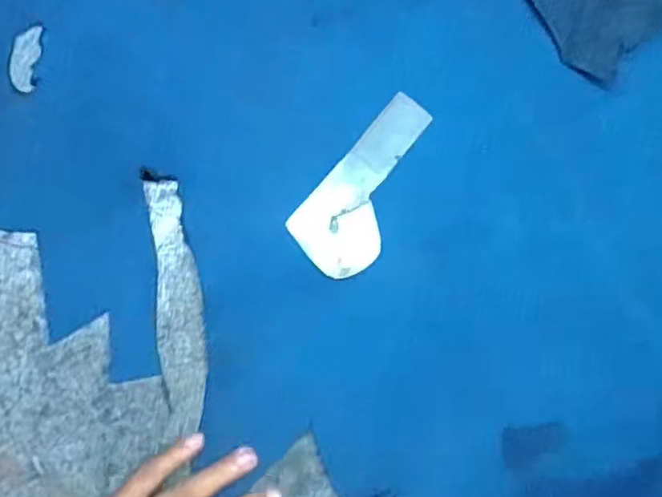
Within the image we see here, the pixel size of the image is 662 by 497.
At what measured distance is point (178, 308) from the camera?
416 millimetres

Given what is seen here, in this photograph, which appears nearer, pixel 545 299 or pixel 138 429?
pixel 138 429

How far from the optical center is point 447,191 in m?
0.45

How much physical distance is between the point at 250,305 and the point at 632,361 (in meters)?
0.28

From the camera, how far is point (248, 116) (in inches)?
17.33

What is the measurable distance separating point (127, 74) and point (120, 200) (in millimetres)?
92

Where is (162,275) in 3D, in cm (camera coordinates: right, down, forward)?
(-11.7, 1.9, 41.8)

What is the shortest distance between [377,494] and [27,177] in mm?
323

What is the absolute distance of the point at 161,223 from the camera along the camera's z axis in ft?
1.38

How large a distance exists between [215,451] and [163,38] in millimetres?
295

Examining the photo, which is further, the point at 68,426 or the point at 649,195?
the point at 649,195

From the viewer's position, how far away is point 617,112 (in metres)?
0.45

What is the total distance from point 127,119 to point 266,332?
0.18m

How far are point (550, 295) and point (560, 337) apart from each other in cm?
3.1

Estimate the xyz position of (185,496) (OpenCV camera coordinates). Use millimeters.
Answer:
(-91, 155, 378)

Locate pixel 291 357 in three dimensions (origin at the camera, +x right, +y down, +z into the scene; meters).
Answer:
(-0.028, 0.076, 0.422)

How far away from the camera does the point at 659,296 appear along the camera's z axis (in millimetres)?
440

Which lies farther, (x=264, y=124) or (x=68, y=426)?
(x=264, y=124)

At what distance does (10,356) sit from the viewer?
40.4cm

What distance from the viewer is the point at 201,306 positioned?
1.371 ft

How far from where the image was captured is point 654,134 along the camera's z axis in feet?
1.49
